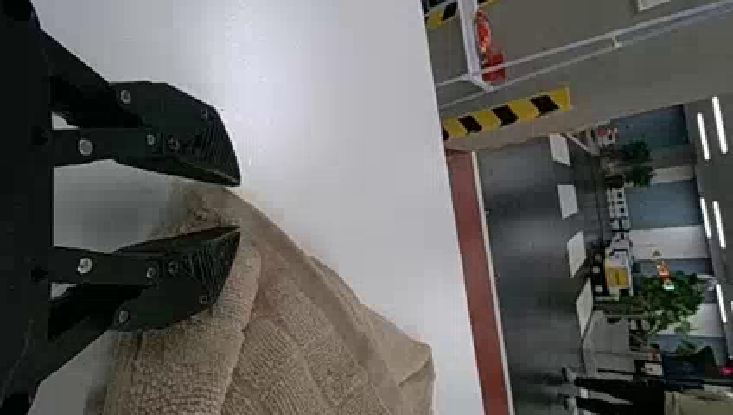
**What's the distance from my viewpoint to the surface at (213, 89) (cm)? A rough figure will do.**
23

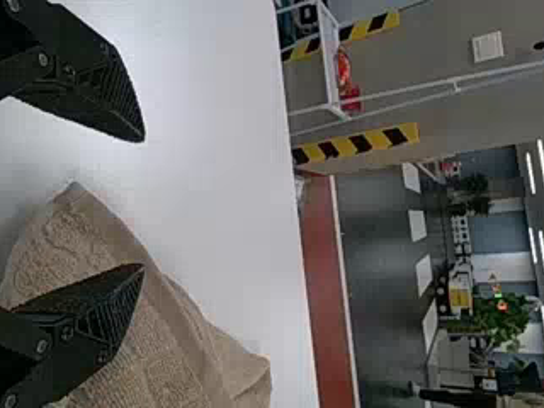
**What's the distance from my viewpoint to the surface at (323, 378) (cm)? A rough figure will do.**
241

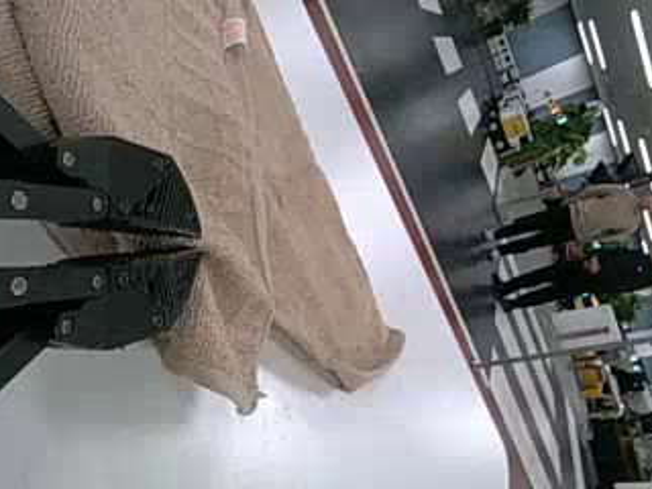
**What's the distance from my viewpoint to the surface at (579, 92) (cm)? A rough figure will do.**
1159

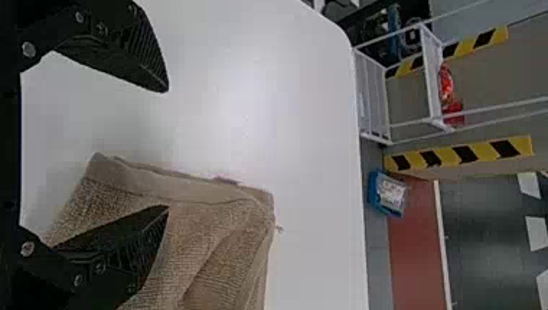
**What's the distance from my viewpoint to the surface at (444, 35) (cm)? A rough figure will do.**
187

